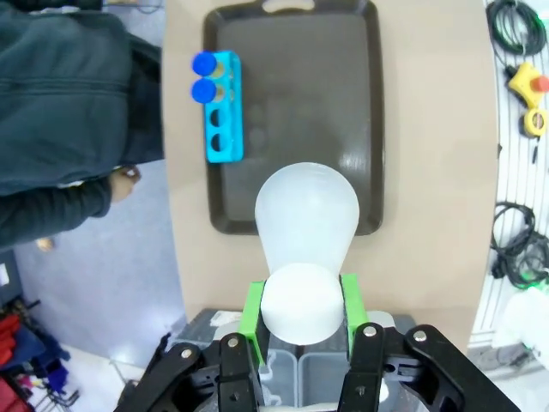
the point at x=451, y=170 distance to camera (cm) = 46.9
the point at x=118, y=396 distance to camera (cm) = 204.5
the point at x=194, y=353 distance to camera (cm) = 10.3
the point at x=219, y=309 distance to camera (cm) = 59.7
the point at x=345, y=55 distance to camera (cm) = 45.1
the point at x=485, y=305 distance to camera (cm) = 64.5
